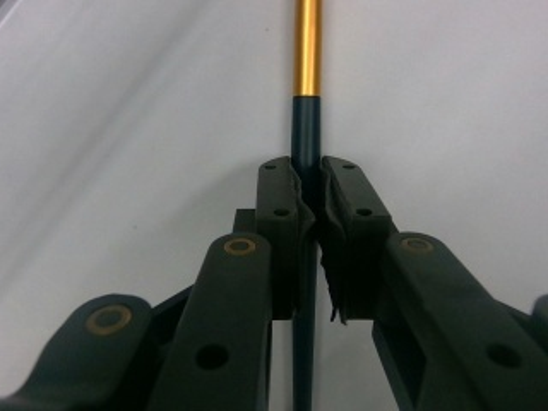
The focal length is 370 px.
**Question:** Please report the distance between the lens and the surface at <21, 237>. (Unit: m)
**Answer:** 0.110 m.

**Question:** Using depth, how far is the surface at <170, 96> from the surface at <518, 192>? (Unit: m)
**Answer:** 0.105 m.

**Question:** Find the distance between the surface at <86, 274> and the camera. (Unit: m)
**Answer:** 0.112 m.

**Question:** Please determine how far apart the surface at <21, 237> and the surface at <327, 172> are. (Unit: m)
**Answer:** 0.091 m.

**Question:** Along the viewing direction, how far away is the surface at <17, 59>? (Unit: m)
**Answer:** 0.102 m.

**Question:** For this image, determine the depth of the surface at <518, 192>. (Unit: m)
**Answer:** 0.108 m.

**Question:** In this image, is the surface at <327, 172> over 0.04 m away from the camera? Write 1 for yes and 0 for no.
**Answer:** 1

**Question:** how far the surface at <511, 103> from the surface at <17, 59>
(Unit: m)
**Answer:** 0.138 m.

